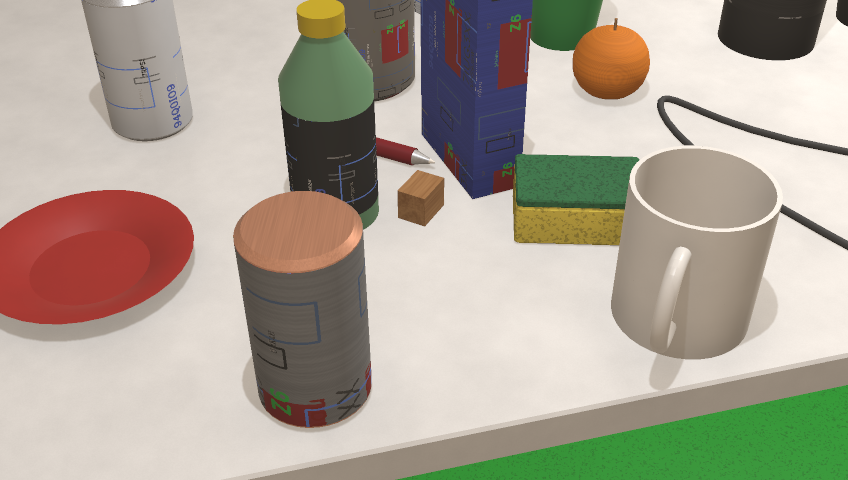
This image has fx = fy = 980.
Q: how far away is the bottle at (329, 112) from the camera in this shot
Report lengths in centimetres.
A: Around 62.4 centimetres.
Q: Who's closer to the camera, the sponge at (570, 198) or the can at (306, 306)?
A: The can, by the look of it.
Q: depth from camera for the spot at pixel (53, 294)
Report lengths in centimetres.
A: 63.5 centimetres, roughly.
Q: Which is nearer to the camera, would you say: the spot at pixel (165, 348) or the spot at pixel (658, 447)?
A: The nearer one is the spot at pixel (165, 348).
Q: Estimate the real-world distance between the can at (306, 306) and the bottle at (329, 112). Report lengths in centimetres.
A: Around 17.7 centimetres.
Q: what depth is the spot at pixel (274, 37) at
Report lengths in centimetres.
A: 92.8 centimetres from the camera.
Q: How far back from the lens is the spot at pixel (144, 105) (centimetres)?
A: It's roughly 76.2 centimetres from the lens.
